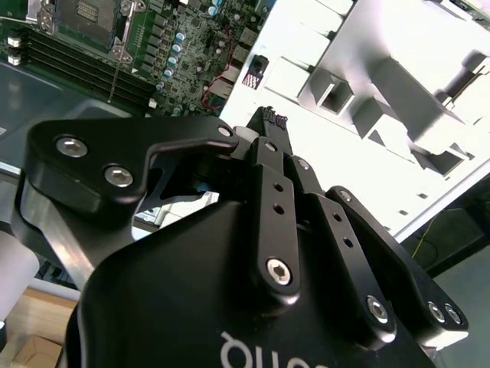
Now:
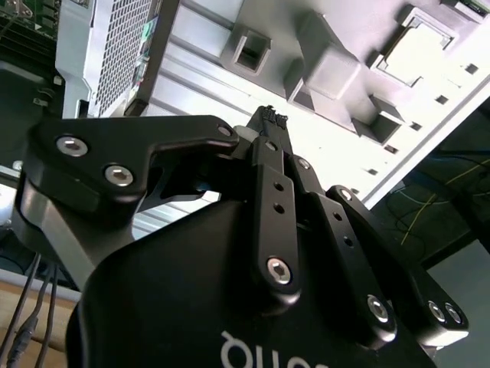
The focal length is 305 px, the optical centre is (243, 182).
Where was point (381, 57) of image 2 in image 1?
[449, 98]
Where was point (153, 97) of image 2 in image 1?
hidden
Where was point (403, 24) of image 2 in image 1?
[474, 71]
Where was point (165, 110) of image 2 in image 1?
hidden
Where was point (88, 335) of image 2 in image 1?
on the gripper
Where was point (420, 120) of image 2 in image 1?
[474, 152]
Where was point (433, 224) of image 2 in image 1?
[446, 230]
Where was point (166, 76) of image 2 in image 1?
hidden
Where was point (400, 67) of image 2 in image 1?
[467, 108]
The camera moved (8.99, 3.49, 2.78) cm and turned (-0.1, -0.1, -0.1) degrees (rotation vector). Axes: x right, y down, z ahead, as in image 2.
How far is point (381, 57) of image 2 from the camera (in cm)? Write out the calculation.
Match in image 1: (449, 98)
Lens distortion: small
Corrected for the turn = (449, 98) rotated by (0.1, 0.1, 0.1) degrees = (450, 98)
Disparity in x = 450 − 381 = 69 px
Pixels from centre = 450 − 243 = 207 px
Depth = (focal length × move right − pixels from centre × move ahead) ÷ disparity = (305 × 8.99 − 207 × 2.78) ÷ 69 = (2741.95 − 575.46) ÷ 69 = 2166.49 ÷ 69 = 31.4 cm
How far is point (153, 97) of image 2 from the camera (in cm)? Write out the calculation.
Match in image 1: hidden, so can't triangulate
Depth ≈ 36.7 cm
